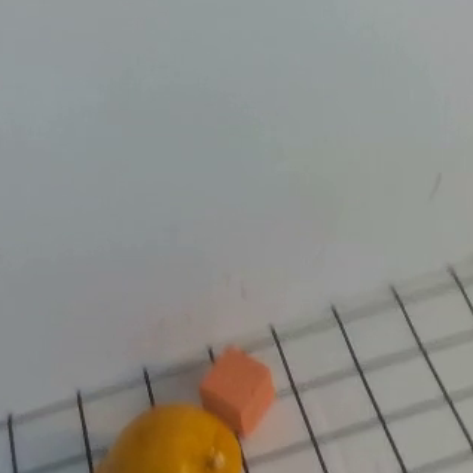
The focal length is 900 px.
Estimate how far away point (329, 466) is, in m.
0.615
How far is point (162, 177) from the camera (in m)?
0.540
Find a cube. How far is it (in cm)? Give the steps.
Position in the image: (235, 383)
Edge pixels: (209, 369), (267, 412)
Size in the image = √((267 - 209)² + (412 - 369)²) = 72 px
True size ≈ 5.1 cm
Depth = focal length × true size / size in the image = 900 × 5.1 / 72 = 63.8 cm
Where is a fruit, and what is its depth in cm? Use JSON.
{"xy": [168, 463], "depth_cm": 53.5}
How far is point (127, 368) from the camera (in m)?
0.648
